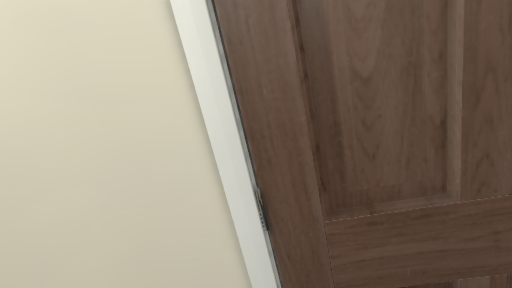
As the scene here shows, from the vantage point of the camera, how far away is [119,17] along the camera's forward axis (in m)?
0.44

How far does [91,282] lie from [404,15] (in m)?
0.78

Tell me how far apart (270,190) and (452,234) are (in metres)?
0.35

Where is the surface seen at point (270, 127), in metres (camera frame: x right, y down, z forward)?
(0.024, -0.028, 0.490)

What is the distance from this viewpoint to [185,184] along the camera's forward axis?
536 mm

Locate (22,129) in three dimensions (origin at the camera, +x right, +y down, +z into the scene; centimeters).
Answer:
(-41.4, -2.6, 51.7)

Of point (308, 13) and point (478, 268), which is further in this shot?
point (478, 268)

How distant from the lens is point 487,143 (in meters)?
0.48

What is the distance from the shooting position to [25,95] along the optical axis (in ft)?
1.62

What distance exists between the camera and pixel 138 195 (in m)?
0.55

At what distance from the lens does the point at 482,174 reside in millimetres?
498

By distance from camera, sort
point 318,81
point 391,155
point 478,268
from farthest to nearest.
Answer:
point 478,268
point 391,155
point 318,81

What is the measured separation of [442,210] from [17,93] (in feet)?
2.52

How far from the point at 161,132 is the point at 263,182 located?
20.0cm

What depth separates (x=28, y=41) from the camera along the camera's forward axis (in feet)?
1.52

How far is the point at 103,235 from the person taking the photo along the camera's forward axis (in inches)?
23.15

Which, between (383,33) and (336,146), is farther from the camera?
(336,146)

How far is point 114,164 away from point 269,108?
300 mm

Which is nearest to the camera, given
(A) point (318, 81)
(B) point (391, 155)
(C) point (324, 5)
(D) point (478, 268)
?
(C) point (324, 5)

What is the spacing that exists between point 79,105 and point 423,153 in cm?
58.9

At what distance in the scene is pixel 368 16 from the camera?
42.7 centimetres

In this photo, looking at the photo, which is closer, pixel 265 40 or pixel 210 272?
pixel 265 40

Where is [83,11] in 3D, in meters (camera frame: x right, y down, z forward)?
(-0.262, -0.201, 0.442)
